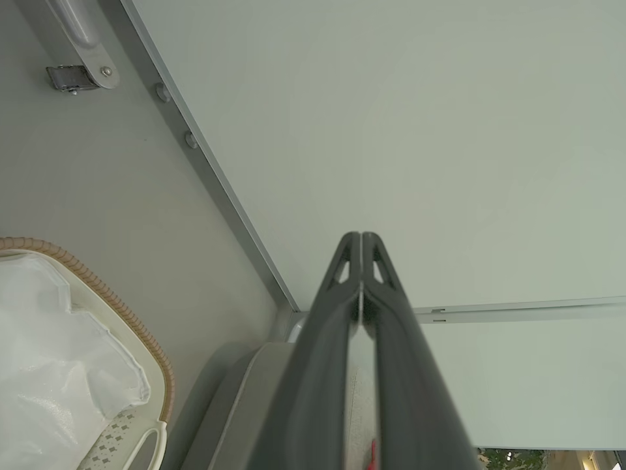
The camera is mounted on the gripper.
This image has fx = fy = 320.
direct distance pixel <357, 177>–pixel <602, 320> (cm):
72.6
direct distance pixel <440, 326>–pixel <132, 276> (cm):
74.2
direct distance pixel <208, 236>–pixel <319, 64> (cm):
44.8
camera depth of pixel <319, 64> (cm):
50.5
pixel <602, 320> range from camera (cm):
70.8
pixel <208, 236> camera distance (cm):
75.5
